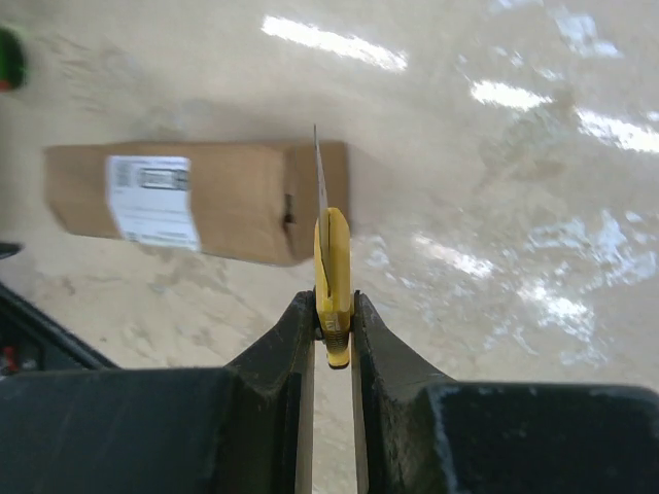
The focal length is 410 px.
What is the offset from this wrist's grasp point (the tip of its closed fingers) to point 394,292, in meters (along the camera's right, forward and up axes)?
(0.044, 0.150, -0.011)

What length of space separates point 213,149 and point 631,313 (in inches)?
10.48

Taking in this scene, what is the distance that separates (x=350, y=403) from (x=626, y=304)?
0.717ft

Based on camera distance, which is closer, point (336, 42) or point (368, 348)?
point (368, 348)

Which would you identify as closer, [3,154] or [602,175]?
[602,175]

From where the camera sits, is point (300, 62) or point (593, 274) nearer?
point (593, 274)

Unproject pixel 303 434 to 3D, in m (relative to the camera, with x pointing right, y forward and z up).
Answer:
(-0.007, 0.083, -0.037)

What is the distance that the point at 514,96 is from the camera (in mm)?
231

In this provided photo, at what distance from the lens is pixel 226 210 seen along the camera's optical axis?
0.807ft

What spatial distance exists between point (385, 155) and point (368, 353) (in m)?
0.206

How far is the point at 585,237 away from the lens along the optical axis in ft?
0.772

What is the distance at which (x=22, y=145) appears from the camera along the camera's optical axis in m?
0.451

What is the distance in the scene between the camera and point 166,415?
0.032 metres

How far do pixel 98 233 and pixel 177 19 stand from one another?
180 millimetres

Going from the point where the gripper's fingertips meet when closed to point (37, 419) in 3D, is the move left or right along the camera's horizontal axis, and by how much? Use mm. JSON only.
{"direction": "left", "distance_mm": 23}

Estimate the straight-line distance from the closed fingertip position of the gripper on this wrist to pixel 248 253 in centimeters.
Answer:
11.7

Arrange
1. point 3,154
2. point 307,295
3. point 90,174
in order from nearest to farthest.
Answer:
point 307,295 → point 90,174 → point 3,154

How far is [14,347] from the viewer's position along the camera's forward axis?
57.8cm

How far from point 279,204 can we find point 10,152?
429 mm

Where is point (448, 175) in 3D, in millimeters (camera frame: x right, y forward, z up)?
(71, 260, 50)

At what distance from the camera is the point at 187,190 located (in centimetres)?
25.6

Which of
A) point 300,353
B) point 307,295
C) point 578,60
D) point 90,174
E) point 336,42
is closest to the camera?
point 300,353

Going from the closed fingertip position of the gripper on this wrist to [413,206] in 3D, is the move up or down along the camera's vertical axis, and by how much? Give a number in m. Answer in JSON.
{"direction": "up", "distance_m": 0.050}

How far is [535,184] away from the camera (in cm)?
23.9

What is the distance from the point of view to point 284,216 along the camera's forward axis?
0.767ft

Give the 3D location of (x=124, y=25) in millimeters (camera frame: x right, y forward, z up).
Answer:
(-182, 341, 194)

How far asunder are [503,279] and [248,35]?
248mm
